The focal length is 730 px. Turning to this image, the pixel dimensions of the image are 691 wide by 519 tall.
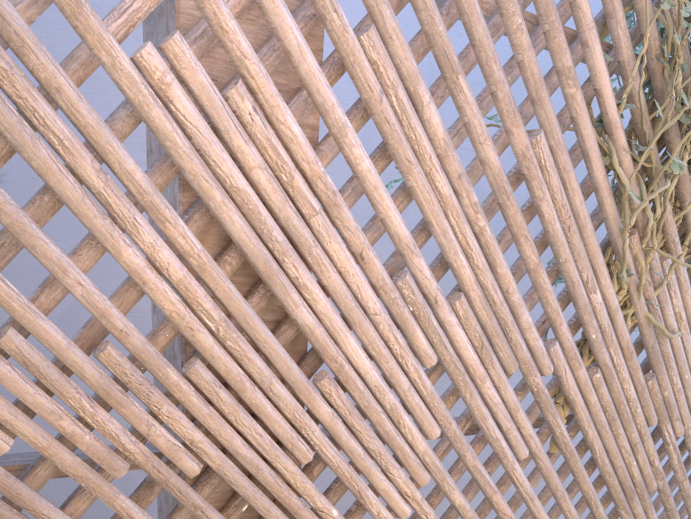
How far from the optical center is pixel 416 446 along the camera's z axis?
4.82 ft

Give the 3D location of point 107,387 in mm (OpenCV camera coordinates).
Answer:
(-350, 176, 1101)

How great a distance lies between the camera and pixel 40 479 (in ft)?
3.61

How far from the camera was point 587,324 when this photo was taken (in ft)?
5.72

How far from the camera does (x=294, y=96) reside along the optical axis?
1354mm

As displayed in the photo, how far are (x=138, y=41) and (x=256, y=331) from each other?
1.68 m

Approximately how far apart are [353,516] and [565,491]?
0.63 metres

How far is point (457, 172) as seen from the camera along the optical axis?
1.47m

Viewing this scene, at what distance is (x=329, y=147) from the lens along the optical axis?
1381 millimetres

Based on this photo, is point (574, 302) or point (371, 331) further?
point (574, 302)

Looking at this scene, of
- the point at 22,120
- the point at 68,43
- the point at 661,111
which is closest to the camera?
the point at 22,120

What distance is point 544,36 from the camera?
1.64 meters

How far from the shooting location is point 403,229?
140cm

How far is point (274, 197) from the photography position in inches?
49.5

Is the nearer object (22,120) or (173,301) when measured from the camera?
(22,120)

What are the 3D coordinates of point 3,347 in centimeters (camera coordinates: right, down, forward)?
(-46, 11, 103)

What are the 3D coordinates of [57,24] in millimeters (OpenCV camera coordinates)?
(-825, -612, 2576)

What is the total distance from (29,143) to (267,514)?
0.65 meters

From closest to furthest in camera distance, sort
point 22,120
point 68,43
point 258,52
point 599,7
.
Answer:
1. point 22,120
2. point 258,52
3. point 68,43
4. point 599,7

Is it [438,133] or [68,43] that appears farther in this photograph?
[68,43]

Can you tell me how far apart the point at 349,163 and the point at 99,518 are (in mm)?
1890

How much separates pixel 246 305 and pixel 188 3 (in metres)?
0.40

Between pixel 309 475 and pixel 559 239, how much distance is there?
72 centimetres
